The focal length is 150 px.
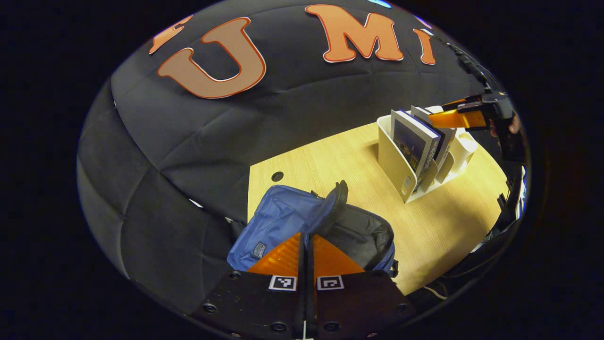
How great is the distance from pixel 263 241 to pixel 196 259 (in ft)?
1.452

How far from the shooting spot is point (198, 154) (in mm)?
545

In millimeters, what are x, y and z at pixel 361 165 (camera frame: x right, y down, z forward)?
(234, -27, 558)

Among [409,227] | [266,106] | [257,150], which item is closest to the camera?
[409,227]

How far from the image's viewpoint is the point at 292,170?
0.661 metres

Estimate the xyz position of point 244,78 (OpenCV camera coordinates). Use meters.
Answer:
(-0.181, -0.338, 0.367)

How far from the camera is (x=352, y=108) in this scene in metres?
0.596

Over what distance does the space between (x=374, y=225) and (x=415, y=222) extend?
150mm

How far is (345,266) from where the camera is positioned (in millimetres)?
82

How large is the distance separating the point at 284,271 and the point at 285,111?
1.902 ft

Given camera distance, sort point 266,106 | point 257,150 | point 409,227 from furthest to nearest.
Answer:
1. point 257,150
2. point 266,106
3. point 409,227

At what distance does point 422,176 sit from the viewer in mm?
333

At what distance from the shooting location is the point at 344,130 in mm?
709

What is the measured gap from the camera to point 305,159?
0.682m

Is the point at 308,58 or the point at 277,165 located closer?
the point at 308,58

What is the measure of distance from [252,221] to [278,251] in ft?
1.086

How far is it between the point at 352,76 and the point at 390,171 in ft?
1.405

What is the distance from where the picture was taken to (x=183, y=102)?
354mm

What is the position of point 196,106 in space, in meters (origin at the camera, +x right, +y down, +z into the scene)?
(-0.378, -0.265, 0.397)

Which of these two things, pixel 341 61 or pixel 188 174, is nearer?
pixel 341 61

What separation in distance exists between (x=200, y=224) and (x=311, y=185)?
23.20 inches

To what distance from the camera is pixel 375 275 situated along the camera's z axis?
0.202ft

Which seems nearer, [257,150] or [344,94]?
[344,94]
